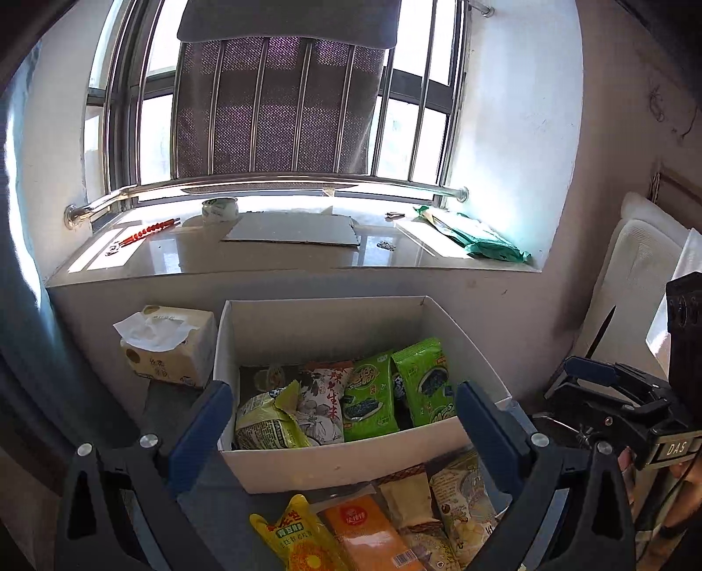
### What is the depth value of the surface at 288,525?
19.1 cm

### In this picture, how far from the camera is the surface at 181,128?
55.9 cm

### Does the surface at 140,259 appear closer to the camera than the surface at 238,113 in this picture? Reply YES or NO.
YES

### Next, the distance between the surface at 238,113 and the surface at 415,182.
61.2 cm

